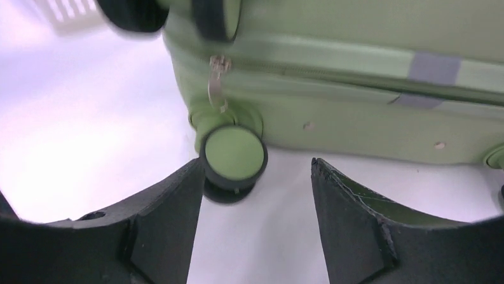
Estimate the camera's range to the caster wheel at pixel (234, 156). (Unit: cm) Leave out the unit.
21.9
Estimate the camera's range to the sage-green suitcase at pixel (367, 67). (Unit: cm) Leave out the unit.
17.6
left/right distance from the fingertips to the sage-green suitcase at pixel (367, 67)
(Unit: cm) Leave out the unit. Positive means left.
-7.1
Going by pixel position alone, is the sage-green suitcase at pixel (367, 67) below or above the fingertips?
above
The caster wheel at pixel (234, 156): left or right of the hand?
left
